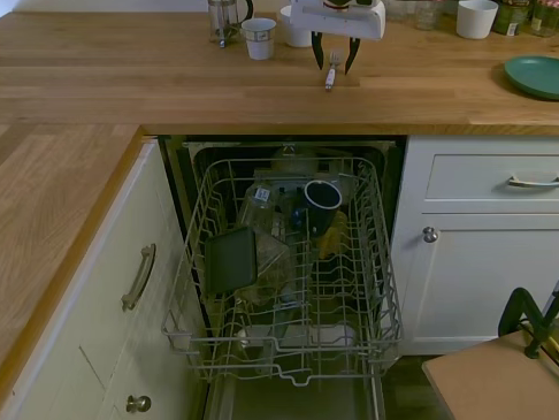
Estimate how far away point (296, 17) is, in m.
0.959
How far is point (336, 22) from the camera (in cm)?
93.6
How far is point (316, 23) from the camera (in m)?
0.952
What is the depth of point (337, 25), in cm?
94.1
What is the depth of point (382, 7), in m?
0.905
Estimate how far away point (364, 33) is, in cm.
93.4
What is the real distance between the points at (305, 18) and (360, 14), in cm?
12.0
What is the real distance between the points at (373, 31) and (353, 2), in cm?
7.6
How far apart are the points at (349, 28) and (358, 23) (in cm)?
2.3
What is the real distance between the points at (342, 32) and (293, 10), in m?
0.111
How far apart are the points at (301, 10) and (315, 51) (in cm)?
9.8
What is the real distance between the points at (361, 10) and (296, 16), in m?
0.147
